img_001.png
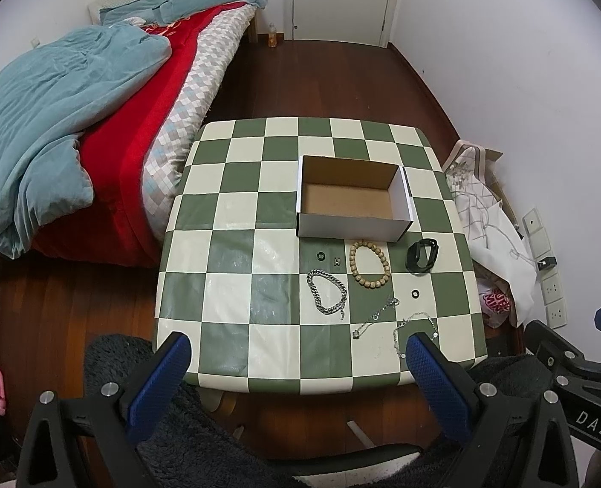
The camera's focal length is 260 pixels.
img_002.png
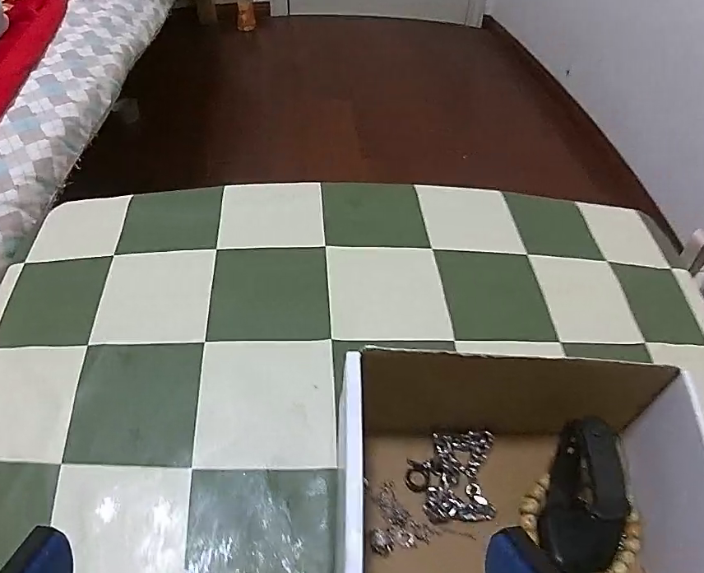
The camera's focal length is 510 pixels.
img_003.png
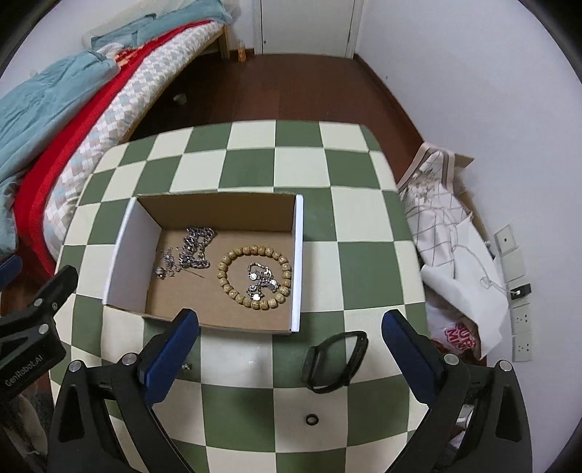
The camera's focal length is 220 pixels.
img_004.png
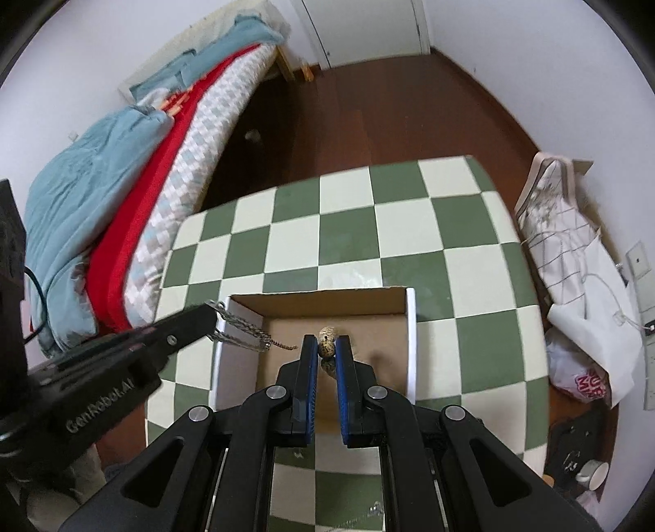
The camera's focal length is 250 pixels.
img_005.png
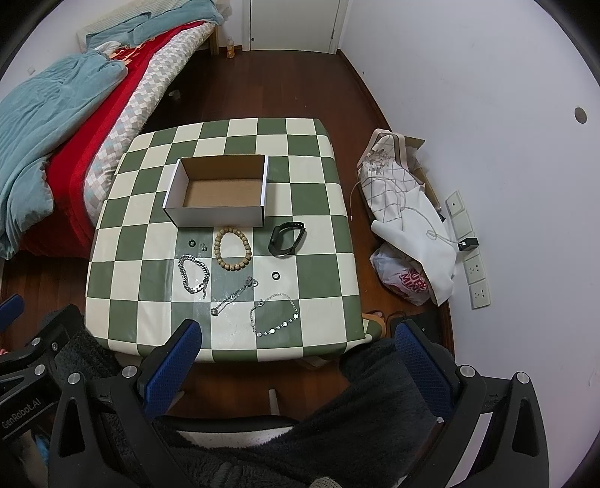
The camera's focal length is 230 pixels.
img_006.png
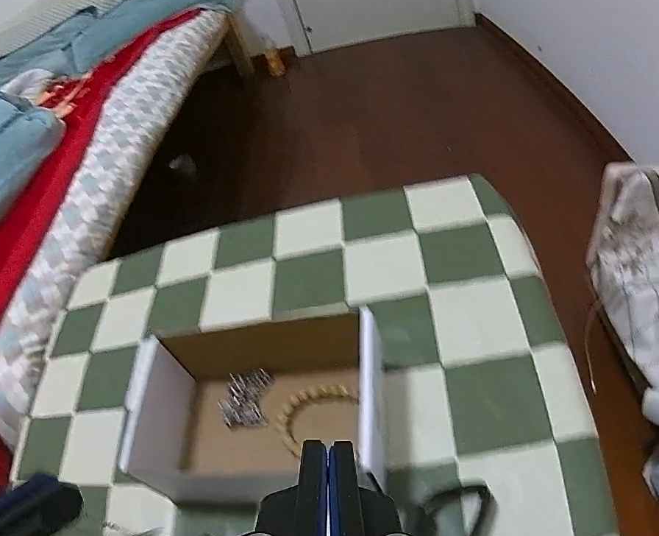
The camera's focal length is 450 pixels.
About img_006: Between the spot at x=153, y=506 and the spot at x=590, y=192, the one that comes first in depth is the spot at x=153, y=506.
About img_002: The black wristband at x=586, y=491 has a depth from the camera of 20.4 cm.
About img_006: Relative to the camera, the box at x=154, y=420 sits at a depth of 32.7 cm.
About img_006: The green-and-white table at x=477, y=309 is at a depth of 38.4 cm.
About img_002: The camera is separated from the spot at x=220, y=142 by 126.3 cm.
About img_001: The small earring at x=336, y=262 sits 42.2 cm from the camera.
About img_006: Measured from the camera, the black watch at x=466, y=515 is 26.8 cm away.
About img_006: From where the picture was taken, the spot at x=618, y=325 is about 63.4 cm away.
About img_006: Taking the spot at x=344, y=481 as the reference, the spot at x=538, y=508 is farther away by 16.2 cm.
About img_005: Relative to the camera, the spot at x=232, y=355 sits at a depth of 34.7 cm.
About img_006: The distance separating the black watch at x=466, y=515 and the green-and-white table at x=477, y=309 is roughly 18.0 cm.
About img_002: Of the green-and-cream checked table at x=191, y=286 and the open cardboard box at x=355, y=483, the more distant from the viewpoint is the green-and-cream checked table.
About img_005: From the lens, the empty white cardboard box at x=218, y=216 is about 38.7 cm away.
